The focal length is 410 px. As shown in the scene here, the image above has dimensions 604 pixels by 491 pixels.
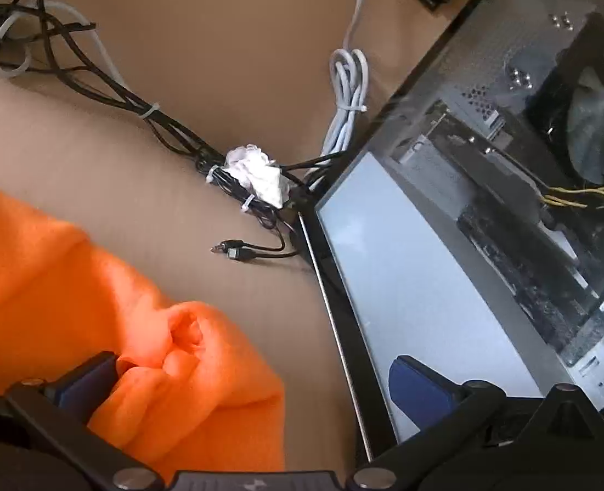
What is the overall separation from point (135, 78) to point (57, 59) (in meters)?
0.087

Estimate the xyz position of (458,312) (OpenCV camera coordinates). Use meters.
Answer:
(0.092, 0.038, 0.223)

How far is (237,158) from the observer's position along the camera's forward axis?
39.2 cm

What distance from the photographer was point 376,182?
35.6 cm

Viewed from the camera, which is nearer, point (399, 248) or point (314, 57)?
point (399, 248)

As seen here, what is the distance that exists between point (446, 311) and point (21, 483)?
0.746 feet

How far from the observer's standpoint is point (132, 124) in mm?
360

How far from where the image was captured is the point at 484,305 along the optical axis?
210 millimetres

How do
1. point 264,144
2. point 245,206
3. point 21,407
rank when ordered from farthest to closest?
1. point 264,144
2. point 245,206
3. point 21,407

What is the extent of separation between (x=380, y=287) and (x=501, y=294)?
0.101 meters

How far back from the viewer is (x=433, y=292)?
9.69 inches

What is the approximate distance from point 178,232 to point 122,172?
71 mm

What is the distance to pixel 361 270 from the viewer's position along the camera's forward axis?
31.6 cm

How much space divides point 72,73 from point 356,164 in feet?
1.003

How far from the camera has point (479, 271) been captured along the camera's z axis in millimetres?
225

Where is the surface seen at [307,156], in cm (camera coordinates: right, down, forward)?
(0.7, -10.6, 47.5)

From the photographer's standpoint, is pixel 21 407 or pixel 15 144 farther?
pixel 15 144

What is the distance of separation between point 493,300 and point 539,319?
0.033 m

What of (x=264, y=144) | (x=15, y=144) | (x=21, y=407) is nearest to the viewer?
(x=21, y=407)

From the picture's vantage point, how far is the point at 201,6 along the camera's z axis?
357mm

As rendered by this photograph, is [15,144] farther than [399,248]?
No

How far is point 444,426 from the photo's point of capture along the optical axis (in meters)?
0.071

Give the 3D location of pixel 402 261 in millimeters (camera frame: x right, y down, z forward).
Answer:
(72, 11, 285)
